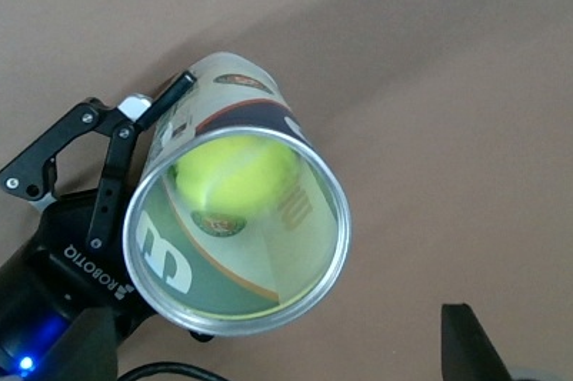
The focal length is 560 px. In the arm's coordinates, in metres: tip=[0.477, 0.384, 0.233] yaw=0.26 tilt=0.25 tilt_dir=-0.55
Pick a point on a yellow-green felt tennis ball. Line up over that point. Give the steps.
Yellow-green felt tennis ball: pixel (235, 174)
Going straight down, the gripper lands at: (254, 185)
Offset right in the image ≈ -0.009 m
Offset up in the image ≈ 0.005 m
Image right, in the arm's axes = (cos(yaw), sin(yaw)) = (cos(0.26), sin(0.26)) = (0.966, 0.257)
Image up, in the arm's axes = (-sin(yaw), cos(yaw)) = (-0.257, 0.966)
Move = offset right * image right + offset up * image up = -0.009 * (0.966, 0.257) + 0.005 * (-0.257, 0.966) = (-0.010, 0.003) m
Goal = tip + move = (0.477, 0.384) + (-0.010, 0.003) = (0.467, 0.387) m
Length of the move = sqrt((-0.010)^2 + 0.003^2) = 0.010 m
Lined up to begin with (within 0.02 m)? 0.010 < 0.02, so yes
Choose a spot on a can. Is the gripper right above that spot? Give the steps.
Can: pixel (232, 261)
Going straight down, the gripper lands at: (254, 185)
Offset right in the image ≈ -0.013 m
Offset up in the image ≈ -0.026 m
Image right, in the arm's axes = (cos(yaw), sin(yaw)) = (cos(0.26), sin(0.26)) = (0.966, 0.257)
Image up, in the arm's axes = (-sin(yaw), cos(yaw)) = (-0.257, 0.966)
Move = offset right * image right + offset up * image up = -0.013 * (0.966, 0.257) + (-0.026) * (-0.257, 0.966) = (-0.006, -0.028) m
Goal = tip + move = (0.477, 0.384) + (-0.006, -0.028) = (0.471, 0.356) m
Length of the move = sqrt((-0.006)^2 + (-0.028)^2) = 0.029 m
Lined up (within 0.02 m)? 0.029 >= 0.02, so no
